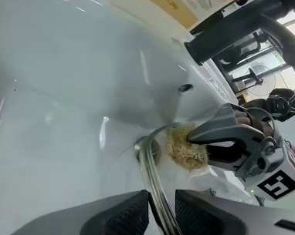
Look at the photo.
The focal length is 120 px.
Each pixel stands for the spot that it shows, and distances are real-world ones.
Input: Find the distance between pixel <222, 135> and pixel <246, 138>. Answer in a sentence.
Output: Pixel <222, 135> and pixel <246, 138> are 3.4 centimeters apart.
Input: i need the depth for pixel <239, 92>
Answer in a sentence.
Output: Pixel <239, 92> has a depth from the camera of 253.2 centimeters.
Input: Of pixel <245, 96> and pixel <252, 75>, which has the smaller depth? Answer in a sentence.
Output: Pixel <245, 96> and pixel <252, 75> differ in depth, and the closer of them is pixel <252, 75>.
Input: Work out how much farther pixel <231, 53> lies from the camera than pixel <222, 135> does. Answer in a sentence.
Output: From the camera, pixel <231, 53> is more distant than pixel <222, 135> by 94.4 centimeters.
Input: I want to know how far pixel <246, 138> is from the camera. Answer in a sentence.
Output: Seen from the camera, pixel <246, 138> lies at a depth of 11.9 centimeters.
